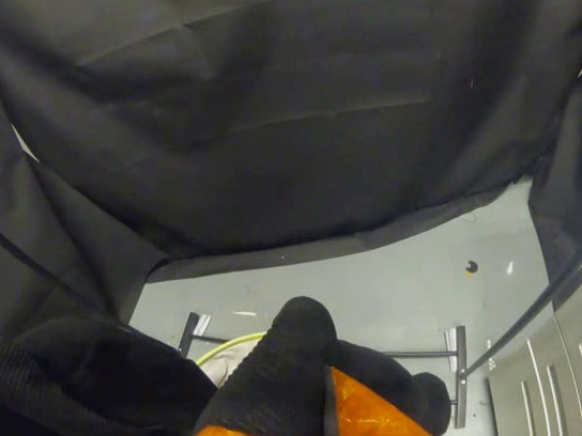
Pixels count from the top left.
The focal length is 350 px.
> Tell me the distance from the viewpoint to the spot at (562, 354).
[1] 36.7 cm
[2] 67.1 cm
[1] 36.7 cm
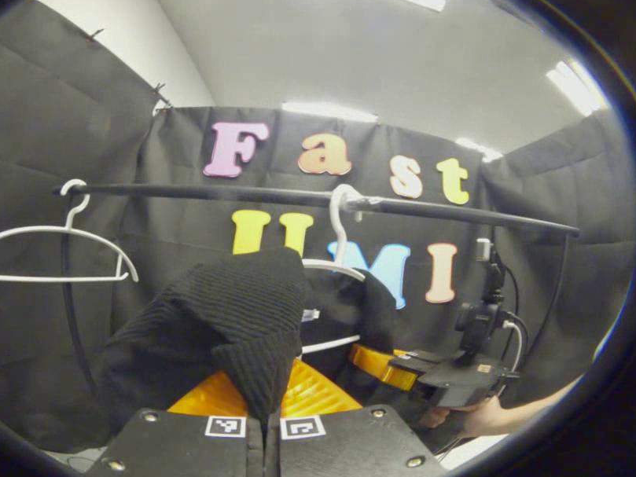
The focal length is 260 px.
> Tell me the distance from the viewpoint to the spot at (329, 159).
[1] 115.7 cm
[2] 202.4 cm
[1] 115.7 cm
